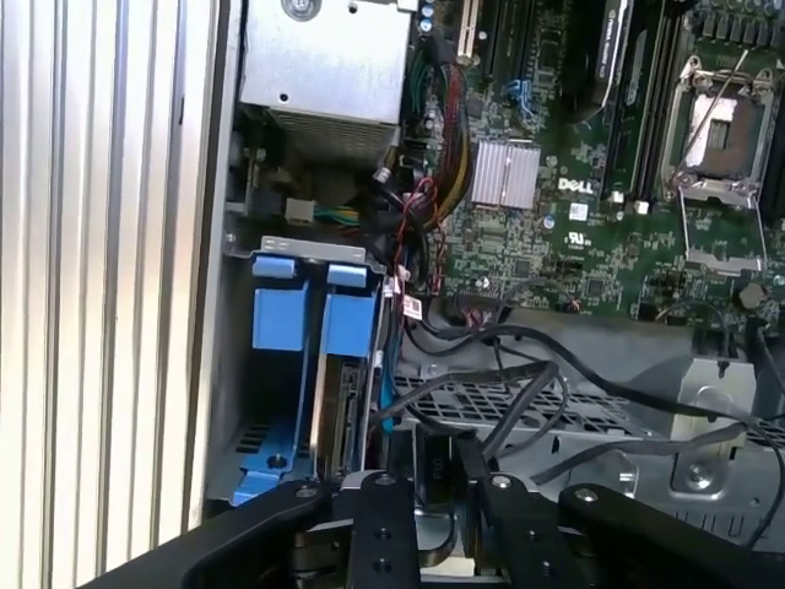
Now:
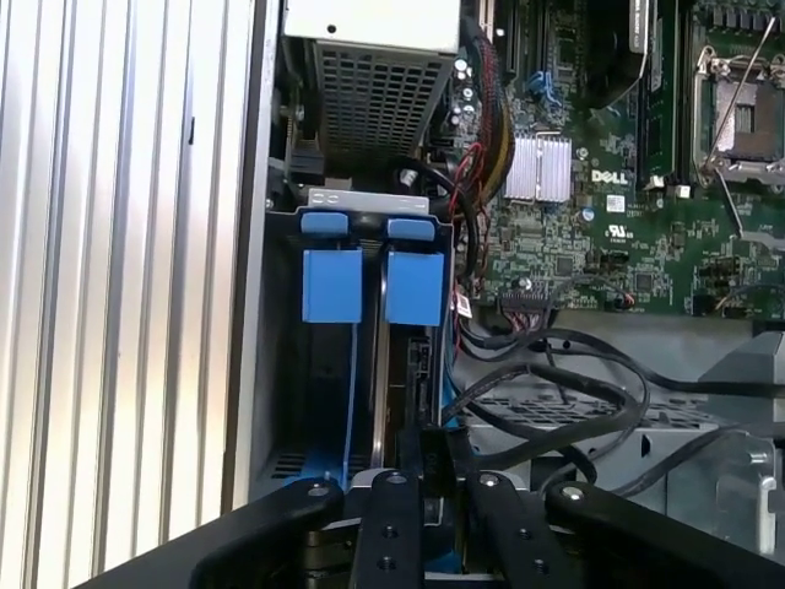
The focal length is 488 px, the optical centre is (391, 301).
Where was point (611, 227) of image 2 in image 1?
[571, 234]
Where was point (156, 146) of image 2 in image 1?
[146, 129]
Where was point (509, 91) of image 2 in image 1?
[487, 94]
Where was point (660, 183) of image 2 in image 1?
[620, 199]
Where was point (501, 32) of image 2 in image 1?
[483, 35]
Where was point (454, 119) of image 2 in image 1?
[428, 124]
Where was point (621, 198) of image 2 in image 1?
[584, 206]
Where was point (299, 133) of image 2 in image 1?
[263, 168]
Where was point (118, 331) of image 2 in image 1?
[113, 300]
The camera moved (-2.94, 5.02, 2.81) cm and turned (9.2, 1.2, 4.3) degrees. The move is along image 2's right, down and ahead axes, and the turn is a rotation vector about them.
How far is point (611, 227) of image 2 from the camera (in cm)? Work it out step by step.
Same point in image 1: (571, 234)
Lens distortion: small
Corrected for the turn = (571, 234) rotated by (-9.2, -1.2, -4.3) degrees = (555, 300)
Shift in y = 300 - 227 = 73 px
Pixels from centre = 300 - 301 = -1 px
Depth = (focal length * move down - pixels from centre * move ahead) / shift = (488 * 5.02 - (-1) * 2.81) / 73 = (2449.76 - (-2.81)) / 73 = 2452.57 / 73 = 33.6 cm
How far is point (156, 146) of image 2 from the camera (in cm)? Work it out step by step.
Same point in image 1: (146, 129)
Lens distortion: small
Corrected for the turn = (146, 129) rotated by (-9.2, -1.2, -4.3) degrees = (134, 230)
Shift in y = 230 - 146 = 84 px
Pixels from centre = 230 - 301 = -71 px
Depth = (focal length * move down - pixels from centre * move ahead) / shift = (488 * 5.02 - (-71) * 2.81) / 84 = (2449.76 - (-199.51)) / 84 = 2649.27 / 84 = 31.5 cm
